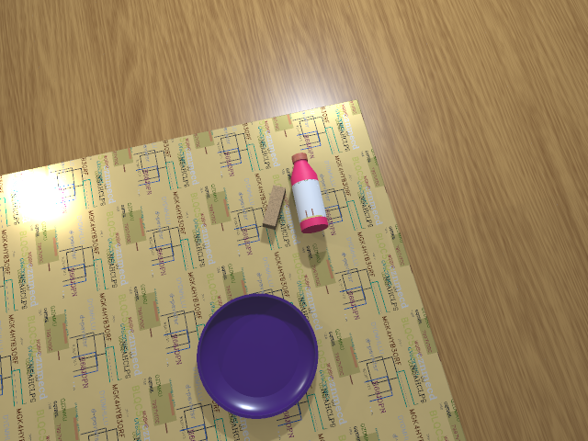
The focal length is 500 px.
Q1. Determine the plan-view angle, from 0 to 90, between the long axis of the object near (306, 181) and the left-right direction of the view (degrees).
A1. 79

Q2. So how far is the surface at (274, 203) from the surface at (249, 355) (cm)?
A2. 28

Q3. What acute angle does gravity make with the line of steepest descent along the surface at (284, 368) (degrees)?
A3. 90

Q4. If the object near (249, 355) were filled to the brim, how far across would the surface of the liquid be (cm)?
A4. 20

